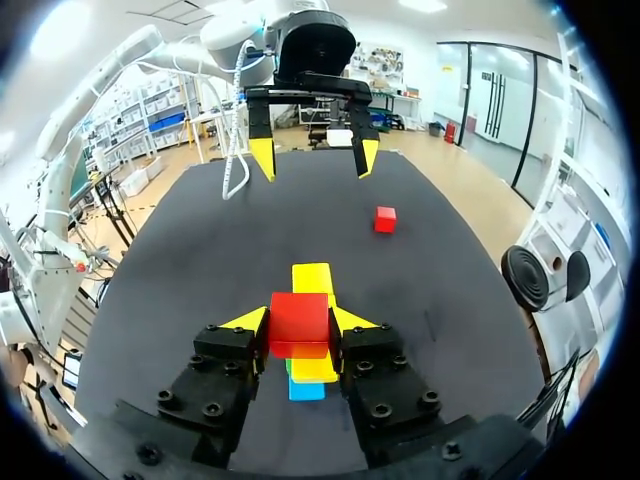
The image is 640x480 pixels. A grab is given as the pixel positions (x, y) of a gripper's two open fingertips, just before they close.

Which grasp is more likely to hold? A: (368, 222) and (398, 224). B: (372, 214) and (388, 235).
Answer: B

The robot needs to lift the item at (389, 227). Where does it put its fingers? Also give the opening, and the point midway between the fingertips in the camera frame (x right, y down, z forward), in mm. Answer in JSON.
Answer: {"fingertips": [[371, 216], [396, 232]], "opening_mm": 54, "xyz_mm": [126, -14, 326]}

